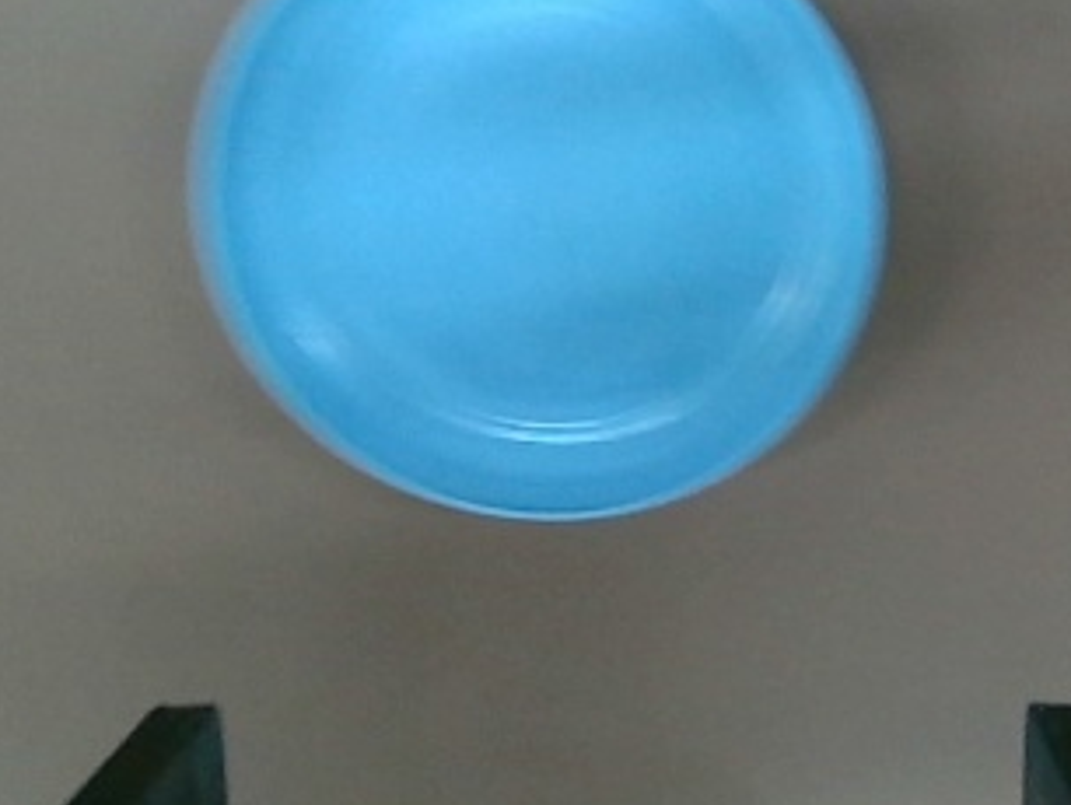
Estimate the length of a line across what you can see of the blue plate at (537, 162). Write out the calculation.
Real span: about 20.1 cm
Edge pixels: (194, 196), (883, 196)
Span in pixels = 883 - 194 = 689 px
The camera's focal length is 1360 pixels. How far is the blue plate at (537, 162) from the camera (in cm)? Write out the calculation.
Distance = focal length * real span / span in pixels = 1360 * 20.1 / 689 = 39.7 cm
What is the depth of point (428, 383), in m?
0.427
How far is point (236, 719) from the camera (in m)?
0.471
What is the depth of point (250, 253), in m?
0.405
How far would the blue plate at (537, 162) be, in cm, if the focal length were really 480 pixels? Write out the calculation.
Distance = focal length * real span / span in pixels = 480 * 20.1 / 689 = 14.0 cm
